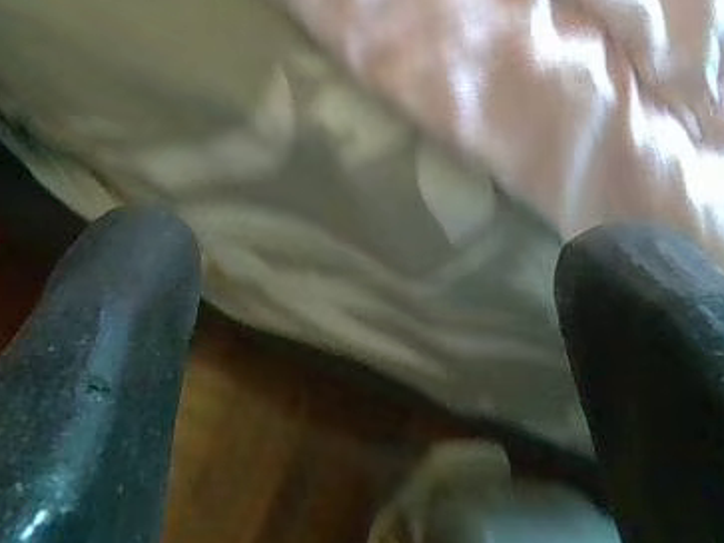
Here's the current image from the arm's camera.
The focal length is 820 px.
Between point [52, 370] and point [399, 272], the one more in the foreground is point [52, 370].
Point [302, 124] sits 239 mm from the camera.
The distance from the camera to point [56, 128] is 272 mm.
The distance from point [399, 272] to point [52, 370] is 214 mm.
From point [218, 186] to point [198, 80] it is 41 mm.
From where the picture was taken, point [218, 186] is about 267 mm away.
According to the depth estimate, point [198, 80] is 239 mm from the camera.
